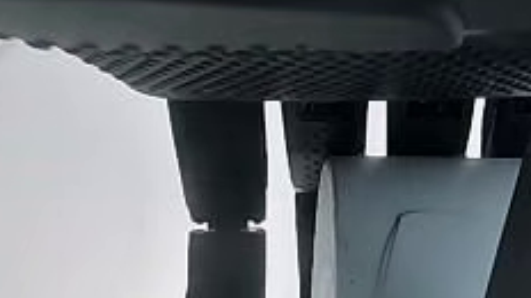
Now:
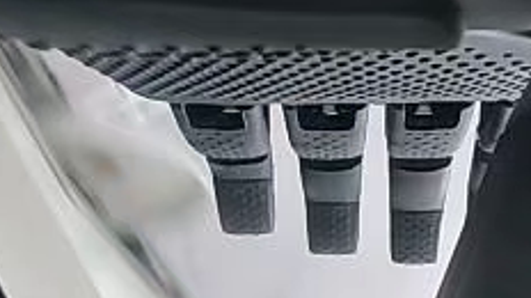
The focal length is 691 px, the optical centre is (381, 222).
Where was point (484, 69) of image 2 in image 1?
moved
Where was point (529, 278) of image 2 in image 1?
on the gripper
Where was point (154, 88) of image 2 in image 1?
on the gripper
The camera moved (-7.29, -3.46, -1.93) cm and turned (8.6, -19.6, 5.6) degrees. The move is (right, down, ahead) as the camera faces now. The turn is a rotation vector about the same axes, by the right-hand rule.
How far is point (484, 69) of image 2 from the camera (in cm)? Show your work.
Same point in image 1: it moved, so can't triangulate
Depth by eye ≈ 9.3 cm
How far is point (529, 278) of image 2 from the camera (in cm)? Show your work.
Same point in image 1: it moves with the camera, so can't triangulate
Depth by eye ≈ 6.3 cm
